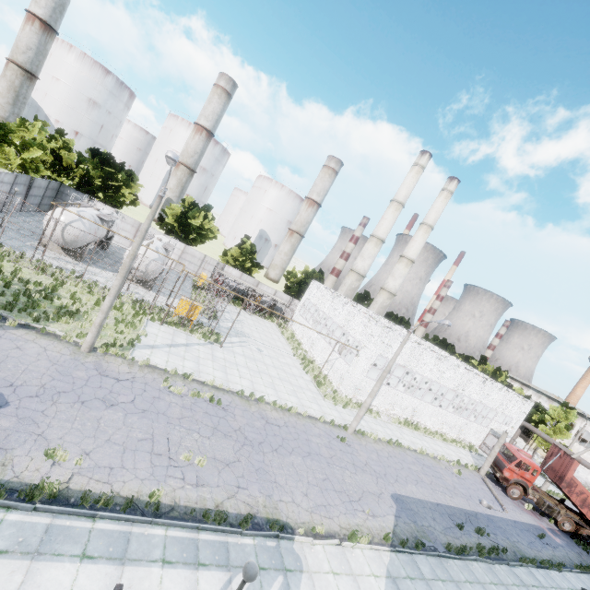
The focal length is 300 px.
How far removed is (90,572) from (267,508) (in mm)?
6099

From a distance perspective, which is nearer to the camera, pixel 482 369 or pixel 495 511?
pixel 495 511

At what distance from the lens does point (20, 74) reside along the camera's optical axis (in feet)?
213

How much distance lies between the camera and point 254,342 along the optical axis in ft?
96.4

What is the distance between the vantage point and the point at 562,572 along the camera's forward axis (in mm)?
18625

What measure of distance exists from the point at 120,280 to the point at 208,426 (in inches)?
323

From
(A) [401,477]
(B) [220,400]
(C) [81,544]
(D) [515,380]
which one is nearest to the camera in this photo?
(C) [81,544]

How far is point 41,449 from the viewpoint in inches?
362

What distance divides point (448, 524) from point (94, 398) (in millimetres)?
19979

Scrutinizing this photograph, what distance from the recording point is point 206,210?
4322 centimetres

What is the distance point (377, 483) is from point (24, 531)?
16037mm

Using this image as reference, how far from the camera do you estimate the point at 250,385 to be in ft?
66.4

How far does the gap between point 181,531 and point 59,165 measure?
134 ft

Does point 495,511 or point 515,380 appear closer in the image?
point 495,511

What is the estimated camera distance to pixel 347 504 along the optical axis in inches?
556

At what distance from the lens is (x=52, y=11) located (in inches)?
2516

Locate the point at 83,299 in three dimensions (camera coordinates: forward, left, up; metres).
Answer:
(19.38, 13.90, -0.27)

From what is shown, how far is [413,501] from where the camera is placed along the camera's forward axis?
1733cm

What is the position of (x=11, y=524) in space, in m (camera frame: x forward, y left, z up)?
(7.20, 6.91, -5.59)

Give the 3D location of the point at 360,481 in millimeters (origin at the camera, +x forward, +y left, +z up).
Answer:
(16484, -3683, -10432)

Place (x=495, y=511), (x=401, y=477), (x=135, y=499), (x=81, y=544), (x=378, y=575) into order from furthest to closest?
(x=495, y=511)
(x=401, y=477)
(x=378, y=575)
(x=135, y=499)
(x=81, y=544)

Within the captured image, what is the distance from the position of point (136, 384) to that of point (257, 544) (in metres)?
8.75
